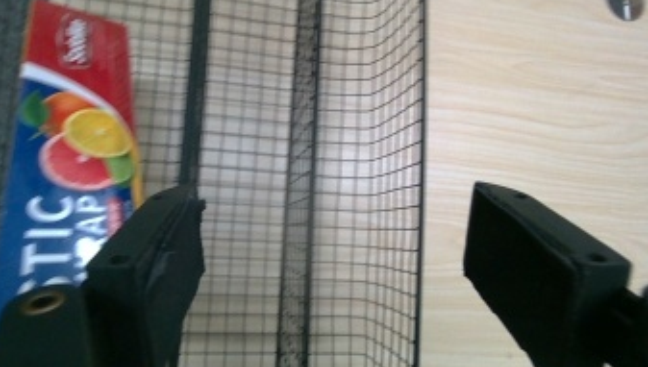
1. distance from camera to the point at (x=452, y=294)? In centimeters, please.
approximately 37.1 centimeters
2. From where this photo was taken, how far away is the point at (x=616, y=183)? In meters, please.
approximately 0.432 meters
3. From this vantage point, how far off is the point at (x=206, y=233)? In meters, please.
approximately 0.323 meters
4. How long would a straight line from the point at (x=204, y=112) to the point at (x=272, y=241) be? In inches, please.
approximately 4.6 inches
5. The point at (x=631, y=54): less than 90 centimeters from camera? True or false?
true
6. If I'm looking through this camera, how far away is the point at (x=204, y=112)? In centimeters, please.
approximately 33.1 centimeters
